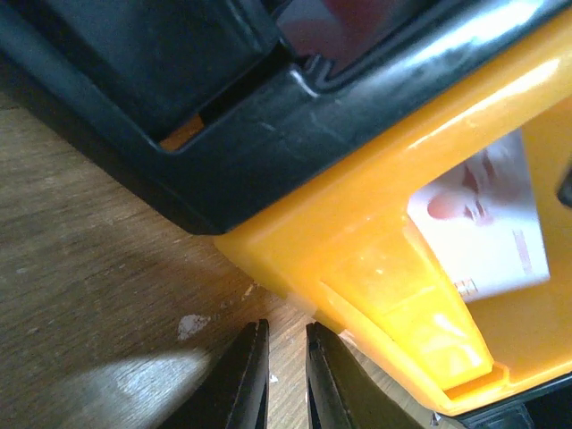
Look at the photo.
In this image, the depth of the point at (160,310) is roughly 7.8 cm.
Relative to the camera, the point at (259,407) sits at a depth of 8.8 cm.
Out of the point at (522,302) and the point at (93,169), closest to the camera is the point at (93,169).
Seen from the camera, the point at (169,383) lies at a depth of 8.0 cm.
